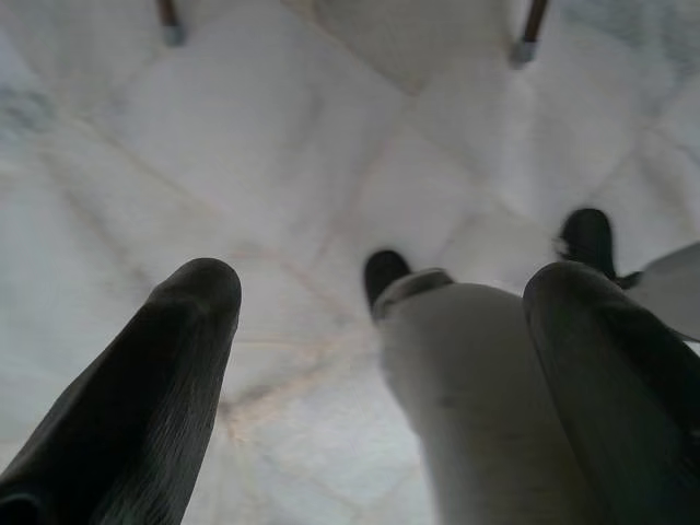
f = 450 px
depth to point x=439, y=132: 56.2 centimeters
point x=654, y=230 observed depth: 57.2 centimeters
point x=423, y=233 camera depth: 57.4 centimeters
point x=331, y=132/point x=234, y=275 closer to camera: point x=234, y=275
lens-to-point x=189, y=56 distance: 55.1 centimeters
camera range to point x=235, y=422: 60.0 centimeters
